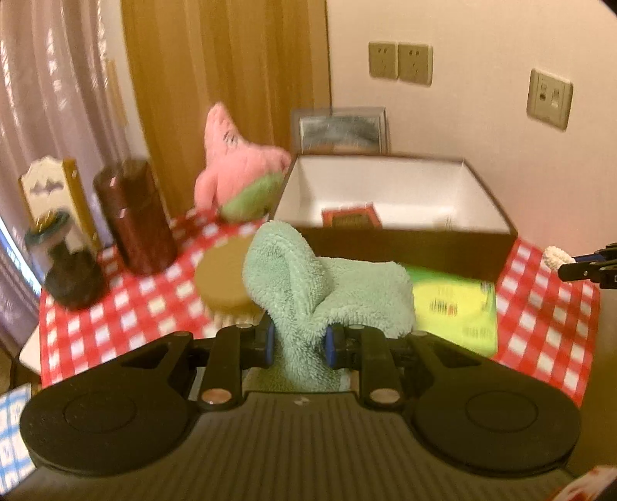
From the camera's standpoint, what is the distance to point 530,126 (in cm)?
36.5

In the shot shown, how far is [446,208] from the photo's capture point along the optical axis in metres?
0.56

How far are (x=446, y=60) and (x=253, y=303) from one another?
1.868 ft

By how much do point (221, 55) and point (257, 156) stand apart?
25.0cm

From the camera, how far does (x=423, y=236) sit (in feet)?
1.09

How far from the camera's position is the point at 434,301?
0.28 m

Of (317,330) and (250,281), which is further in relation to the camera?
(250,281)

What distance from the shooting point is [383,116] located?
1.983ft

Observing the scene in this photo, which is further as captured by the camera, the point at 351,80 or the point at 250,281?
the point at 351,80

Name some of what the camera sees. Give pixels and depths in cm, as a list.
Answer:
- mint-green fleece cloth [324, 285]: 12.4 cm
- pink starfish plush [231, 162]: 51.3 cm
- maroon canister [135, 219]: 41.0 cm

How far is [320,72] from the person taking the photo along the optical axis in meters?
0.67

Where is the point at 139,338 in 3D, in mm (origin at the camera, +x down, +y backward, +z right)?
(140, -362, -240)

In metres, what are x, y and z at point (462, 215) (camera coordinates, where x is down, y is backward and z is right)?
(-0.058, -0.510, 0.323)

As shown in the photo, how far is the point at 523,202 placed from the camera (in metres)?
0.44

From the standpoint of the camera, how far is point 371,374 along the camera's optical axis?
67 millimetres

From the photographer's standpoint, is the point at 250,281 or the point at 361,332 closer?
the point at 361,332

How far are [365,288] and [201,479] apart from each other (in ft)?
0.35

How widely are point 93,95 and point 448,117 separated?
1.38m
